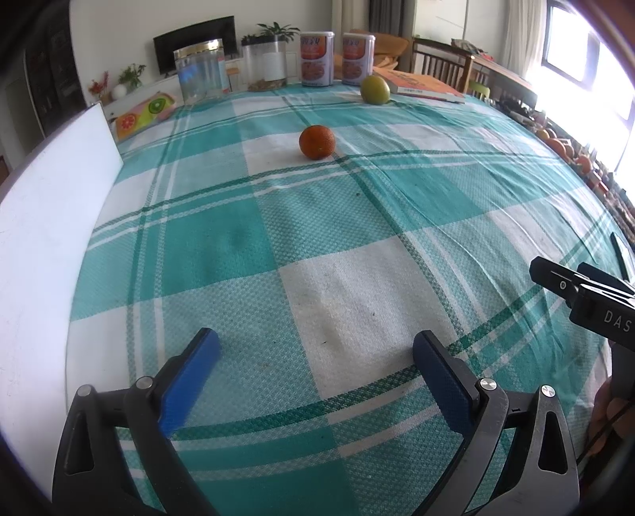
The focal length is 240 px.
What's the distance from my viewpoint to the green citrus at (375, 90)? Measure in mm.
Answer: 303
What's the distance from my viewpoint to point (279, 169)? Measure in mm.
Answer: 198
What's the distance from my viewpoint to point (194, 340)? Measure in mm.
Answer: 96
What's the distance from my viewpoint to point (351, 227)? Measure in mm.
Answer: 158
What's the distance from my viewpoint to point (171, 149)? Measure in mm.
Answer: 241
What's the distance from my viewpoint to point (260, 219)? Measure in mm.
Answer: 162
